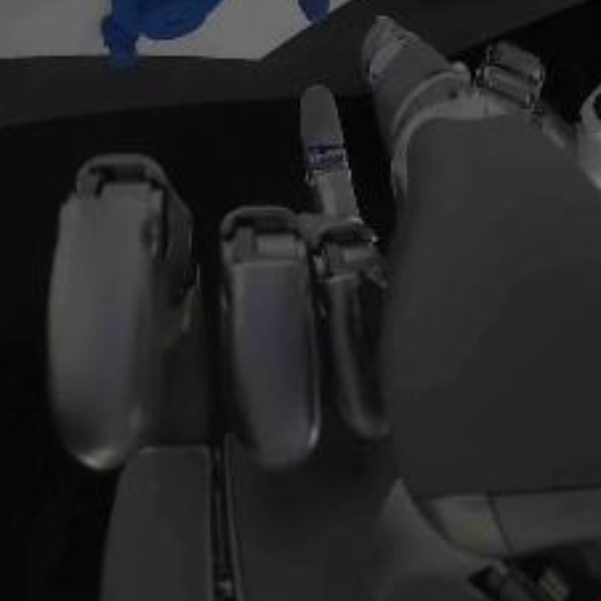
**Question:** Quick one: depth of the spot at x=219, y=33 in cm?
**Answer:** 23.2 cm from the camera.

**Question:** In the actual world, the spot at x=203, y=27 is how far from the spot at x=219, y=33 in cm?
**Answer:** Around 1.9 cm, point to point.

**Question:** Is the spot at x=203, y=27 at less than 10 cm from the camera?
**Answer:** No

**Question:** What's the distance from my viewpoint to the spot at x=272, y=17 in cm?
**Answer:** Looks like 23.1 cm.

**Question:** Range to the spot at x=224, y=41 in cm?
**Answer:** Approximately 24.6 cm.

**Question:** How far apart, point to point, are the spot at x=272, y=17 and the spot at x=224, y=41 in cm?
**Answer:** I get 4.2 cm.

